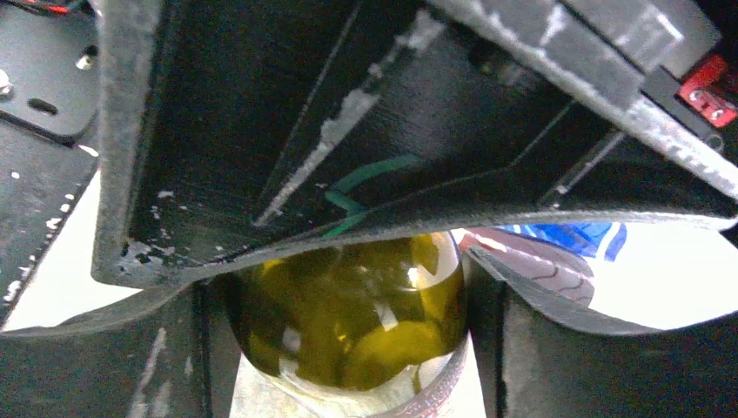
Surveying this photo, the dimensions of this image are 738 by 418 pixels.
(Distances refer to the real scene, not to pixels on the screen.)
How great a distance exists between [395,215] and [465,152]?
0.016 m

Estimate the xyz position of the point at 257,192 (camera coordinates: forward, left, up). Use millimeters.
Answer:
(65, 21, 3)

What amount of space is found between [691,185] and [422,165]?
0.053 m

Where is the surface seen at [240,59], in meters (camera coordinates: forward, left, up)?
(0.046, 0.017, 0.018)

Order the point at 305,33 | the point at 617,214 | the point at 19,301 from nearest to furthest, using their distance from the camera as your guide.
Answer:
the point at 305,33, the point at 617,214, the point at 19,301

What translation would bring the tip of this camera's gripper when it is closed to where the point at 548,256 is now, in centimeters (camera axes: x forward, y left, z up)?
(19.8, -16.5, -2.7)

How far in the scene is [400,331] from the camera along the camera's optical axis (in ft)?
0.298

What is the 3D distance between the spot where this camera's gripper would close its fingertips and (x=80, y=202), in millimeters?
146

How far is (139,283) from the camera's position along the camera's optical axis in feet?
0.261

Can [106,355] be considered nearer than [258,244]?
Yes

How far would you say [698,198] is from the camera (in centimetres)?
7.0

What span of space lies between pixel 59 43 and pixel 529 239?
0.358 m

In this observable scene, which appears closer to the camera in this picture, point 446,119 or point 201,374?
point 446,119

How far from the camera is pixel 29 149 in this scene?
0.175 m

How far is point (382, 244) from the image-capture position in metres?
0.092

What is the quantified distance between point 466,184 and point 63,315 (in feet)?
0.650

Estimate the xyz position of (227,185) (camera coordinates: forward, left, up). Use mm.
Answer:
(63, 25, 4)

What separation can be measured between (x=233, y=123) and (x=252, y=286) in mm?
54

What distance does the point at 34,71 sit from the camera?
0.590 feet

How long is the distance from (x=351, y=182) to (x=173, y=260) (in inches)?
1.65

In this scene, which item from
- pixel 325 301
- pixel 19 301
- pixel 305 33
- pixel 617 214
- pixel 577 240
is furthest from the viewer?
pixel 577 240

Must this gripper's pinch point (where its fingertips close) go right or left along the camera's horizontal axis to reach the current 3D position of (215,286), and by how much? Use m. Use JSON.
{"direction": "left", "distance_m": 0.036}

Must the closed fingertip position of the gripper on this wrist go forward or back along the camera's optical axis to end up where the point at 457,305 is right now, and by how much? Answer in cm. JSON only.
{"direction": "back", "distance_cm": 4.7}

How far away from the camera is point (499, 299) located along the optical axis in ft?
0.298

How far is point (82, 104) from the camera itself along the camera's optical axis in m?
0.190

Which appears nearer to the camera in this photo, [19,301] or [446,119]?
[446,119]

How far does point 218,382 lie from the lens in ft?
0.287
